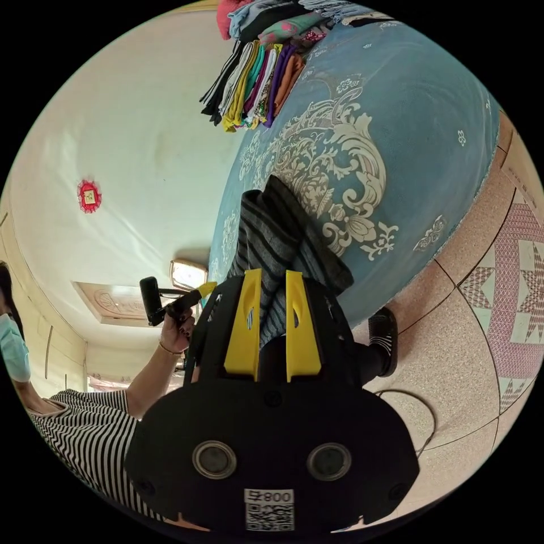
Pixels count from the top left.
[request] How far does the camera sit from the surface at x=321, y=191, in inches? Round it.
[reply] ~9 in
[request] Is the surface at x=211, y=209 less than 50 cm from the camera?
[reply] No
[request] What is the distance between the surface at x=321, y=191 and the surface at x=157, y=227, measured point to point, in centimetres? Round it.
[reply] ~139 cm
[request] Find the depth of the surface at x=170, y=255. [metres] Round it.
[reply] ~1.34 m
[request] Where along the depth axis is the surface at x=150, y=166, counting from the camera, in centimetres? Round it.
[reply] ~71 cm
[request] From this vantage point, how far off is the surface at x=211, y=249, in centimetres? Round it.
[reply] ~135 cm
